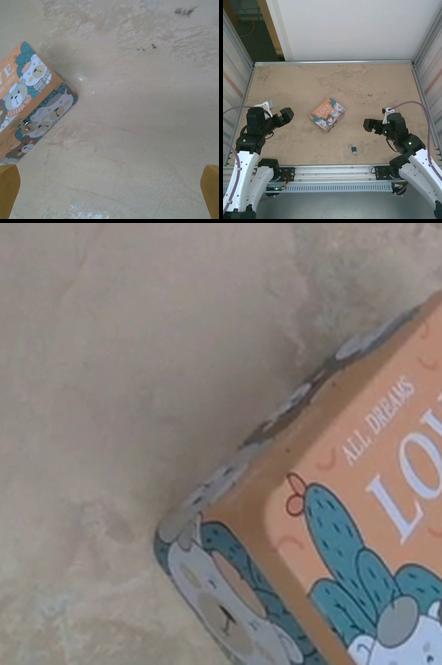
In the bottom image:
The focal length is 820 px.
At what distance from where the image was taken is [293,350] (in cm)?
38.7

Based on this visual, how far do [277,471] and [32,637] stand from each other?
0.331 feet

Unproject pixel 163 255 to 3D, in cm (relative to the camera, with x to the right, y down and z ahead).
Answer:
(-2.6, -8.4, 35.4)

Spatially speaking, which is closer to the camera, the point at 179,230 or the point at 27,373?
the point at 27,373

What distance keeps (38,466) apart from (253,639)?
10.1 centimetres

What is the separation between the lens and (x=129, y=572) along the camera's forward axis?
312 millimetres

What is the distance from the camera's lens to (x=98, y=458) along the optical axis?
314mm

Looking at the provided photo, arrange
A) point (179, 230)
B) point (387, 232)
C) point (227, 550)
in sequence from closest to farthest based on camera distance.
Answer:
point (227, 550) < point (179, 230) < point (387, 232)

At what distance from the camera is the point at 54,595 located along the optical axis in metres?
0.293

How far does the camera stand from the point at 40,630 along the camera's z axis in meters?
0.288

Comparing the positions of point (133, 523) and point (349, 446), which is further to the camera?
point (133, 523)

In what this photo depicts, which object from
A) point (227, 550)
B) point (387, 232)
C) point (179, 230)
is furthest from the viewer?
point (387, 232)

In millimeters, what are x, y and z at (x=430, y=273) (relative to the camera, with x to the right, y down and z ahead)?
(121, -98, 463)

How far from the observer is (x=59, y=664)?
0.289m

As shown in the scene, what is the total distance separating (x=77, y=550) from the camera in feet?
0.989

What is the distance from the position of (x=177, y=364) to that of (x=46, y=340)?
0.060 m

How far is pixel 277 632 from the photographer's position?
0.961 ft

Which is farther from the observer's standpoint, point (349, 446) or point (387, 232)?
point (387, 232)

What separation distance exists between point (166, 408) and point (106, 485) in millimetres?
43

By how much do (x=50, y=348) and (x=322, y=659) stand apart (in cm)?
15.0

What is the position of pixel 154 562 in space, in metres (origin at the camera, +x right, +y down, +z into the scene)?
(-0.026, 0.045, 0.319)

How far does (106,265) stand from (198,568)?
0.427 feet

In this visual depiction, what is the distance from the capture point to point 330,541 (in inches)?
10.82
